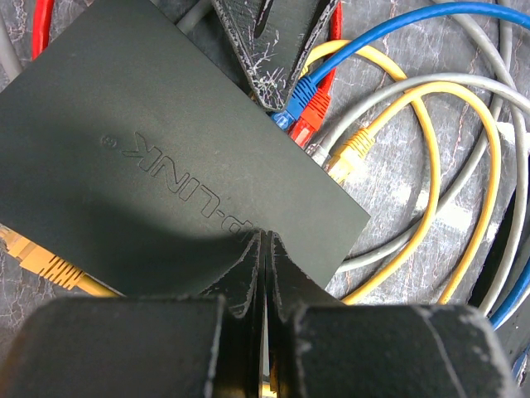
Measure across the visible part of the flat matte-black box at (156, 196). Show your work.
Real size ≈ 9.7 cm
Opposite edges: (83, 271), (250, 100)
Size in the image = √((250 - 83)² + (271 - 100)²) = 239 px
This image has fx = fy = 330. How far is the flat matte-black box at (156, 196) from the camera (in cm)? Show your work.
Depth = focal length · real size / size in the image = 330 · 9.7 / 239 = 13.4 cm
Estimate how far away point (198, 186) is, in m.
0.137
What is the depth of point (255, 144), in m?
0.144
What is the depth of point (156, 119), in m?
0.129
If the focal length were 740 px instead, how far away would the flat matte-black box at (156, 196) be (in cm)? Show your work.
Depth = focal length · real size / size in the image = 740 · 9.7 / 239 = 30.0 cm
